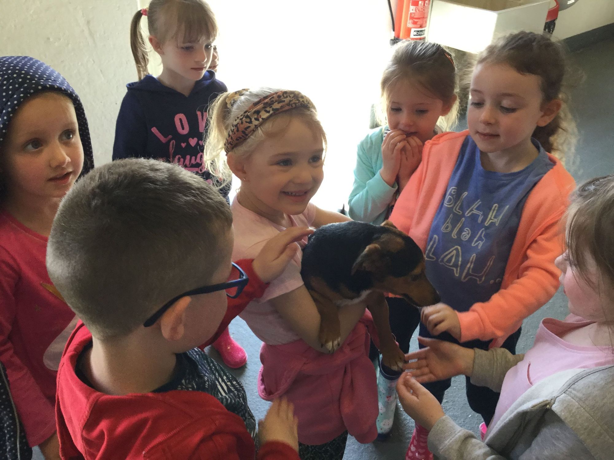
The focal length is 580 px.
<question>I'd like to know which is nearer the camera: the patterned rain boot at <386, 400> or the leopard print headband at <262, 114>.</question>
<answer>The leopard print headband.</answer>
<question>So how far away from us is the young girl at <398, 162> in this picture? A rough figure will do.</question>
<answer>41 in.</answer>
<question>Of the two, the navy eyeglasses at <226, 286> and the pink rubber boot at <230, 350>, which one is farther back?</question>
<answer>The pink rubber boot.</answer>
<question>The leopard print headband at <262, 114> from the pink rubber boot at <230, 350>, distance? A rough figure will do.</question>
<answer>29 in.</answer>
